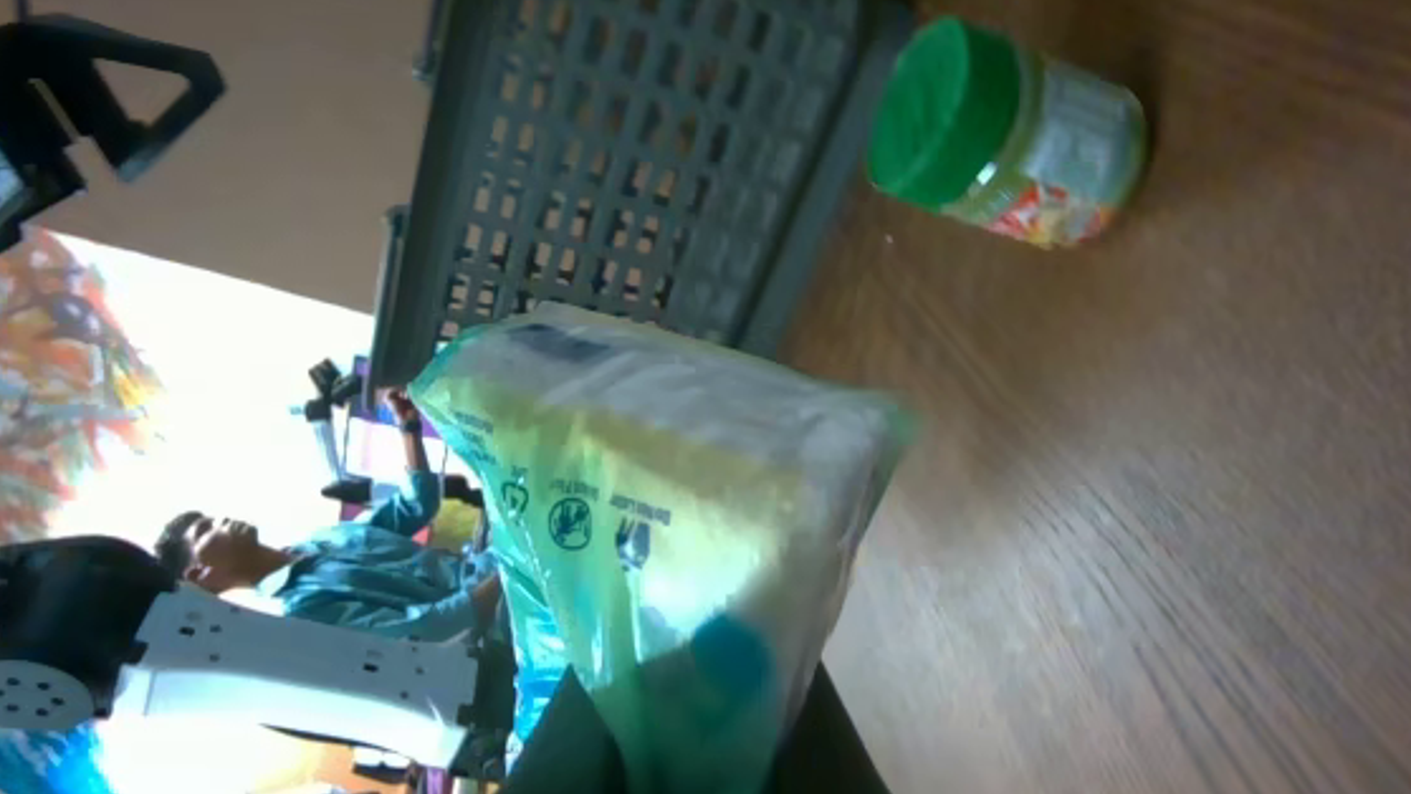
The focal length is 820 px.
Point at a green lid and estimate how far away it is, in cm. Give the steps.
Position in the image: (952, 99)
Opposite edges: (913, 200), (978, 28)
Size in pixels = sqrt((978 - 913)^2 + (200 - 28)^2) = 184 px
Real size: about 6.3 cm
Distance from the camera = focal length * real size / size in pixels = 820 * 6.3 / 184 = 28.1 cm
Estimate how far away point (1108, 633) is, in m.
0.269
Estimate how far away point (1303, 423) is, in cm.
22.4
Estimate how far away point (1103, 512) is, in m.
0.283
